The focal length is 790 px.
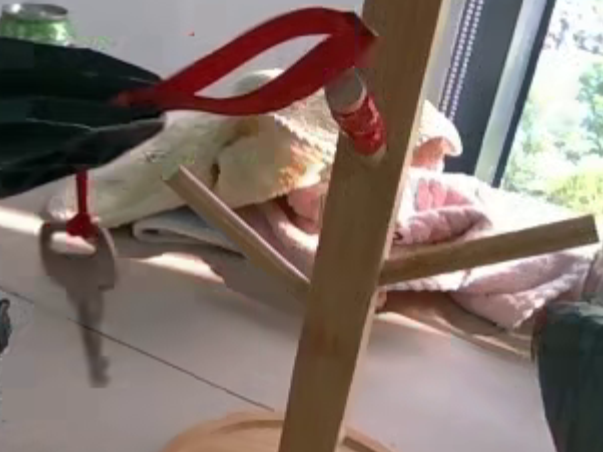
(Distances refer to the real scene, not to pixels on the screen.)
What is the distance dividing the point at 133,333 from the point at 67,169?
24.5 cm

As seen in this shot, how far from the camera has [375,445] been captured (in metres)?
0.34

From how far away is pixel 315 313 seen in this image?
25.3 cm

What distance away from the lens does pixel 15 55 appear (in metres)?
0.17

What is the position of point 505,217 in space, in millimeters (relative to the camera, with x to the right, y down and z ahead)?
(129, -5, 532)

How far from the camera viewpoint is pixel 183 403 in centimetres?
36.8

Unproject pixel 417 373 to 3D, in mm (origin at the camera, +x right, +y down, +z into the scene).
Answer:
(61, 80, 436)

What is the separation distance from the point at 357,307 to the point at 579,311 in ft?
0.50

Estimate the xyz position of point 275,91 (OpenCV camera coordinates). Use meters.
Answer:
(-0.006, -0.030, 0.176)

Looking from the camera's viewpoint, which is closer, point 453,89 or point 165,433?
point 165,433

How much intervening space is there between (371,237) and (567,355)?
0.463 feet

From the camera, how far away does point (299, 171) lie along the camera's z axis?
1.525 feet

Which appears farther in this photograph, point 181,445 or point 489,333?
point 489,333

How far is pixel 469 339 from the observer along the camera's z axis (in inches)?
18.95

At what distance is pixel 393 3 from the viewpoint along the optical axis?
0.711 feet

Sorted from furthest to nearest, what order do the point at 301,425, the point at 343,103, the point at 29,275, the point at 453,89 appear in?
1. the point at 453,89
2. the point at 29,275
3. the point at 301,425
4. the point at 343,103

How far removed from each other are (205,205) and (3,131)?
0.333 ft

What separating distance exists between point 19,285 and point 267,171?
0.524 feet

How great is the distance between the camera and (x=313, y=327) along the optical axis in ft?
0.84

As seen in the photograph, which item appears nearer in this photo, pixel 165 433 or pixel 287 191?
pixel 165 433

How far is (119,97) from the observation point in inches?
6.99

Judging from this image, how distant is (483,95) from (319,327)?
2.151 feet

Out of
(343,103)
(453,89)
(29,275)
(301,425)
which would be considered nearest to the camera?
(343,103)
